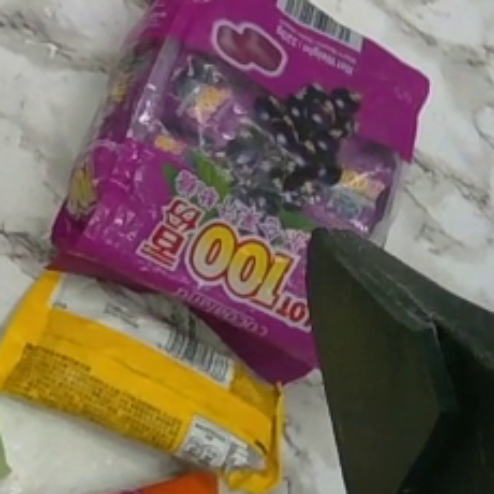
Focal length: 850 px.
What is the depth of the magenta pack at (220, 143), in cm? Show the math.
True span ~ 12.8 cm
Edge pixels: (111, 91), (380, 220)
Span in pixels = sqrt((380 - 111)**2 + (220 - 91)**2) = 298 px
Distance = focal length * true span / span in pixels = 850 * 12.8 / 298 = 36.5 cm
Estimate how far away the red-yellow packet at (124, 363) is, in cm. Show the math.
True span ~ 12.1 cm
Edge pixels: (12, 318), (281, 426)
Span in pixels = sqrt((281 - 12)**2 + (426 - 318)**2) = 290 px
Distance = focal length * true span / span in pixels = 850 * 12.1 / 290 = 35.5 cm
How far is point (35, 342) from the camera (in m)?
0.346
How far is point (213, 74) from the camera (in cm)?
35.7
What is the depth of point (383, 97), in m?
0.387
